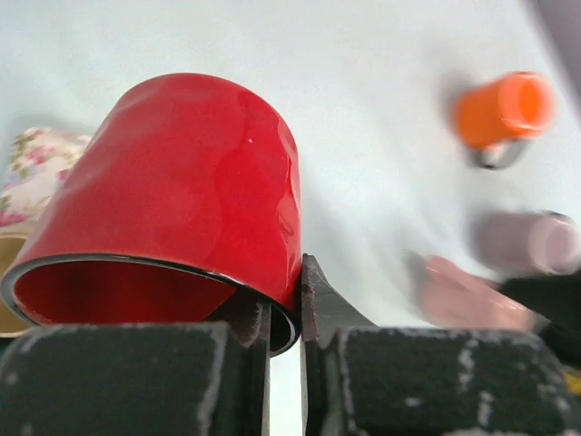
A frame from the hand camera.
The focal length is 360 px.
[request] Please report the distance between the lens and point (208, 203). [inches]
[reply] It's roughly 3.7 inches from the lens.
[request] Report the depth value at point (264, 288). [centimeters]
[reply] Looks like 9.4 centimeters.
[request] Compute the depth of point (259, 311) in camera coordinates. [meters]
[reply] Approximately 0.088 meters.
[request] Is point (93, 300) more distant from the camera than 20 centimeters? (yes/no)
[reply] No.
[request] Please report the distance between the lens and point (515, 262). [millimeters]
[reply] Roughly 469 millimeters.
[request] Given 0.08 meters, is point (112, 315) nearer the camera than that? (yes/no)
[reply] No.
